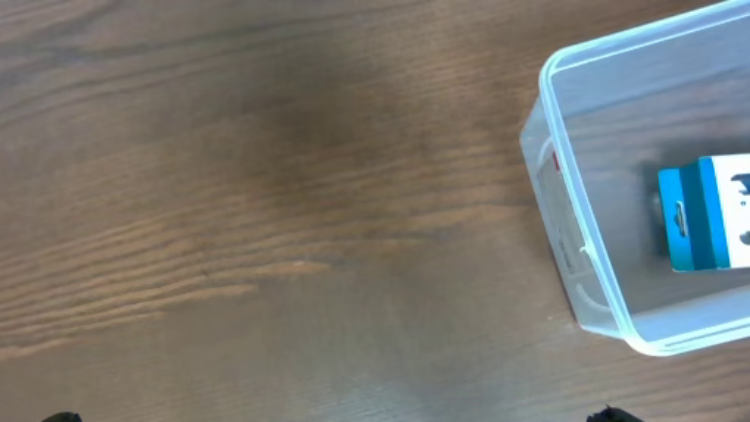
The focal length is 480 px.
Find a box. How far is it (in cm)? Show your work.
Pixel: (747, 218)
Opposite edges: (740, 155), (749, 266)
Apparent span = √((749 - 740)² + (266 - 155)²) = 111 px
Physical span ≈ 7.6 cm
Distance = focal length × physical span / apparent span = 480 × 7.6 / 111 = 32.9 cm
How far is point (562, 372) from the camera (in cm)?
35.4
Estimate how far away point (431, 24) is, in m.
0.395
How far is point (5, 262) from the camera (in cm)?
39.7
